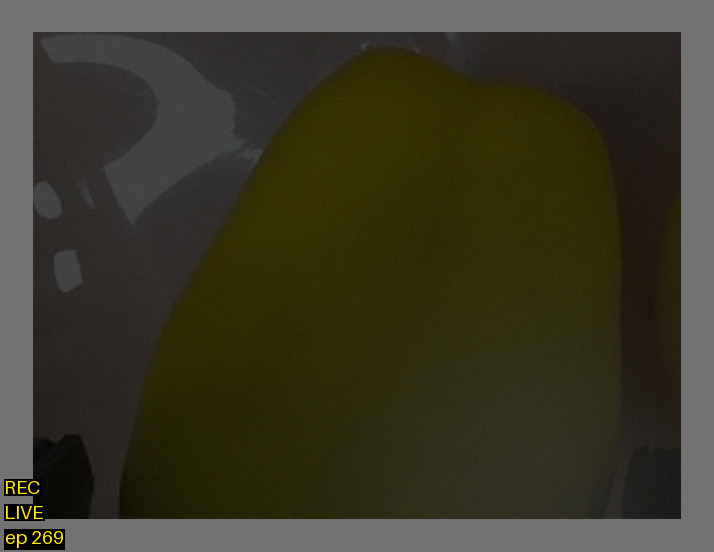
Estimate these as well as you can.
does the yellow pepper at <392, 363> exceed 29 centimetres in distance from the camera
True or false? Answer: false
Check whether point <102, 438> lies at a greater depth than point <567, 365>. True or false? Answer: true
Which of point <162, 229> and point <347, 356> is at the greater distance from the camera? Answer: point <162, 229>
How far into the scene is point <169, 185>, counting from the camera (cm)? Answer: 19.8 centimetres
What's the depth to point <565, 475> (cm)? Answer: 13.2 centimetres
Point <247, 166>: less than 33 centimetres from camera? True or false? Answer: true
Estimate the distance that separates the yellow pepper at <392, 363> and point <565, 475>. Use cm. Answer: 2.7 centimetres
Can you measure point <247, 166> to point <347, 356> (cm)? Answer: 7.5 centimetres
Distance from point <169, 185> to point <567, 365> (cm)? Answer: 9.6 centimetres
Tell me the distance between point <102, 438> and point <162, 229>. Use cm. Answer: 4.6 centimetres
